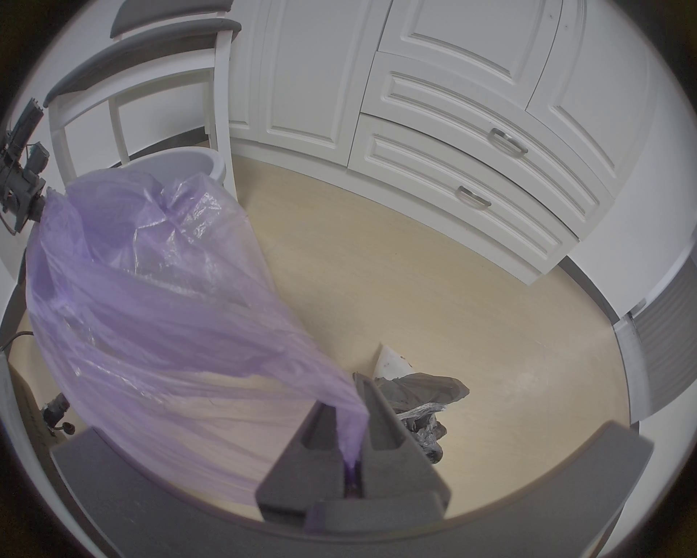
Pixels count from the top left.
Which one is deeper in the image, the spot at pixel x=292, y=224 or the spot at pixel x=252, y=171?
the spot at pixel x=252, y=171

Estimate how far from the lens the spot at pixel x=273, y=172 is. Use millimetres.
~631 millimetres

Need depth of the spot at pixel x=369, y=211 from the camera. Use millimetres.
~577 millimetres

